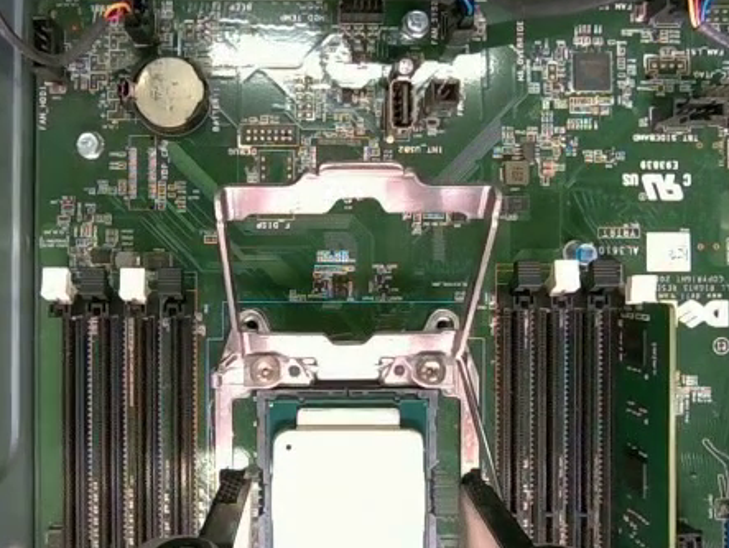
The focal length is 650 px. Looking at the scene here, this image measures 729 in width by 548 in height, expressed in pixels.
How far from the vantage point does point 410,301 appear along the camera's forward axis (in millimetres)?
192

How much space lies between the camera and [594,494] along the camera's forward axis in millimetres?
193

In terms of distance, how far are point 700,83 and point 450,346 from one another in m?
0.11

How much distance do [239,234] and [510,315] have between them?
0.08 metres

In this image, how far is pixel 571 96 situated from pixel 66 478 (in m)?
0.18

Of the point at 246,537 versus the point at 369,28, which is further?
the point at 369,28

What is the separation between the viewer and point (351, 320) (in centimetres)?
19.1

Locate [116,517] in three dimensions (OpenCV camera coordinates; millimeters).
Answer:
(-72, 70, 183)

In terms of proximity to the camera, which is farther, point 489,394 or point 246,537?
point 489,394

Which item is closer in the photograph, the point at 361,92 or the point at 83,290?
the point at 83,290

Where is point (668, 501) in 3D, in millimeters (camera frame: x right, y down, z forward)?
(75, 56, 164)

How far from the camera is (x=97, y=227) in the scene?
185mm

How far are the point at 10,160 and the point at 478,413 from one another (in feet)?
0.49

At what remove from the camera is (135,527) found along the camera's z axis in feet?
0.60

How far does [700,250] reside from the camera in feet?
0.65

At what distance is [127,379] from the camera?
183mm

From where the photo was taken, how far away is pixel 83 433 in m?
0.18

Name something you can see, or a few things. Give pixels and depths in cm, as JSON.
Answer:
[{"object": "socket", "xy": [356, 366], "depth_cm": 18.4}]
